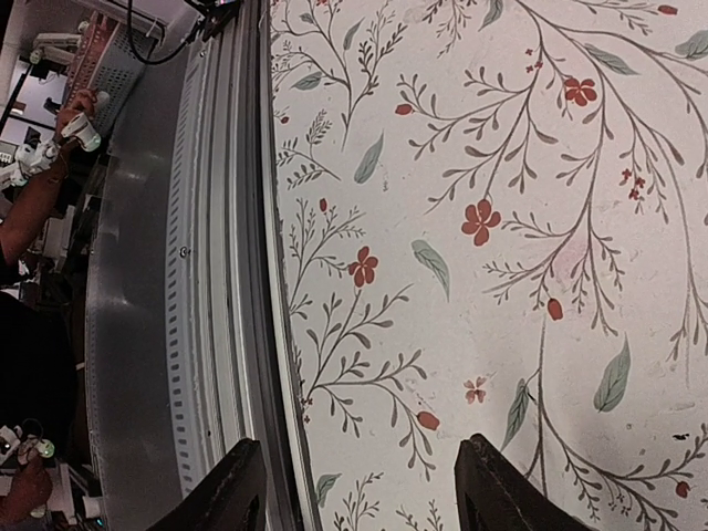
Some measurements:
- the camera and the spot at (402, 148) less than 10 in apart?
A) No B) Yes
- B
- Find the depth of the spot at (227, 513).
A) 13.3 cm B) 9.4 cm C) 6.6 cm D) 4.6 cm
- C
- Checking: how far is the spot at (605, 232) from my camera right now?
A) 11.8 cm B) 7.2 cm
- A
